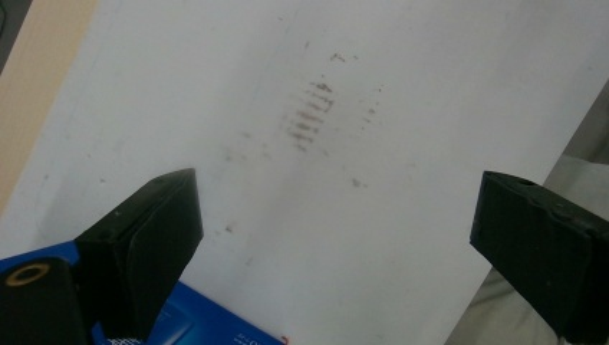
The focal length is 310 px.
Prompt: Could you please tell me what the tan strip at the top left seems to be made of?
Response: Wood or a wood-like material

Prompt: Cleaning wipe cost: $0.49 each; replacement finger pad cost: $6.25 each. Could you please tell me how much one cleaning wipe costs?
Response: $0.49

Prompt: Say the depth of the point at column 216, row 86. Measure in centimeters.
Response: 33.2 centimetres.

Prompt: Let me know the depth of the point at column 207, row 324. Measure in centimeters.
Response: 31.1 centimetres.

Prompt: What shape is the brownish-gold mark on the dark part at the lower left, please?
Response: It is shaped like an oval ring.

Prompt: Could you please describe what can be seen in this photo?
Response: Two black gripper fingers reach in from the left and right over a pale, flat surface with dark smudges on it. A shiny blue item with some printing on it is partly in view at the lower left. Some pale, creased material shows at the right edge.

